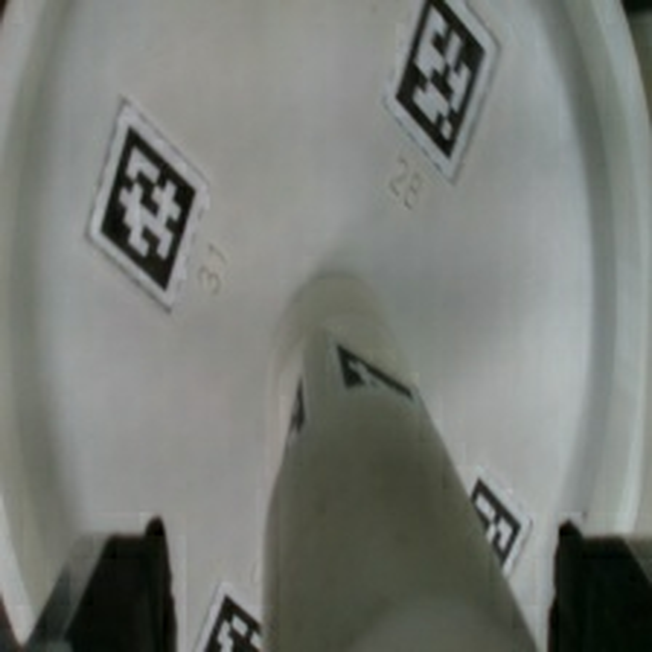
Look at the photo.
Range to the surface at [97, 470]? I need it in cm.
14.3 centimeters
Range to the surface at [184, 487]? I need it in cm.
14.7 centimeters
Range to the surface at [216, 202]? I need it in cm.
13.5 centimeters
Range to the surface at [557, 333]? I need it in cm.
15.4 centimeters
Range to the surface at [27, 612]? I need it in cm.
13.5 centimeters
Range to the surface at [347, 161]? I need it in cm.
13.8 centimeters
